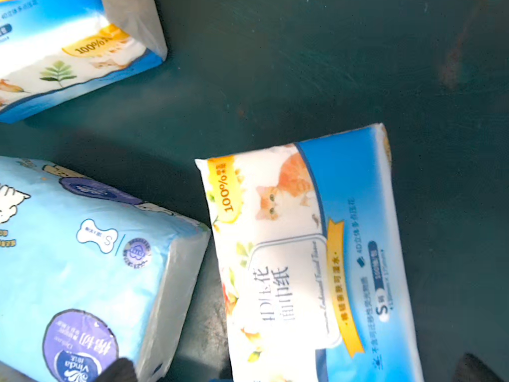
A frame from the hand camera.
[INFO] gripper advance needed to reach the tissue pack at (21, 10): 133mm.
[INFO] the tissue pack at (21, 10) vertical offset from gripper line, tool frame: Up 87mm.
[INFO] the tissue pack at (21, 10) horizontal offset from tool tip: Left 142mm.
